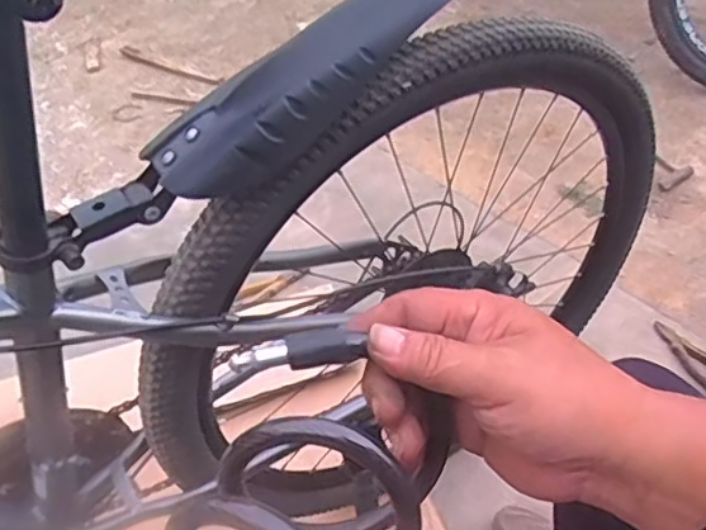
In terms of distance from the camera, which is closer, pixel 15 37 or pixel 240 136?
pixel 15 37

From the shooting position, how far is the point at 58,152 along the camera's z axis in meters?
1.686

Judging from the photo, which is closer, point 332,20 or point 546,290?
point 332,20

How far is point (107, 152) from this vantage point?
5.413 ft

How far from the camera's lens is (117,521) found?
68.0 cm

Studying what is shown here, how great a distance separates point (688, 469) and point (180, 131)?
395 millimetres

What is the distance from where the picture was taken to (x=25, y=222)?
480 mm

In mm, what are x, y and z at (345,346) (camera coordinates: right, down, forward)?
(-3, 37, 321)

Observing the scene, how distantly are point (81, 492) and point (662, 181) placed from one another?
1.158 m

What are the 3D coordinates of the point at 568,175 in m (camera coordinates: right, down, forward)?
(0.433, -0.179, 1.405)

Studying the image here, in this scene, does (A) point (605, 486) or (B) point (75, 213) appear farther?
(B) point (75, 213)

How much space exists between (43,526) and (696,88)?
148.0 cm

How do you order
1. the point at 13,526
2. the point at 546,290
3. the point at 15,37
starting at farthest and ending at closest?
1. the point at 546,290
2. the point at 13,526
3. the point at 15,37

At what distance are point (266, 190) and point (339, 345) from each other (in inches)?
9.82

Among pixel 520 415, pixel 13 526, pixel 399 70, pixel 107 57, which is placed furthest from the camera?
pixel 107 57

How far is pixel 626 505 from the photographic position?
1.008ft

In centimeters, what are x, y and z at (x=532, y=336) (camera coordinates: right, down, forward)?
(7.7, 3.0, 29.9)

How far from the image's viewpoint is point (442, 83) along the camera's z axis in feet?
1.844

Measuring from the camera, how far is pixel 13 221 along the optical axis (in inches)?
18.59

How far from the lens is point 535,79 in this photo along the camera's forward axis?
0.623 m

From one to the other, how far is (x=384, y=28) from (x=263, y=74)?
0.304ft

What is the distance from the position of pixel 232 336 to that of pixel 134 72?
150.2 cm

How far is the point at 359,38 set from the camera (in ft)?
1.664
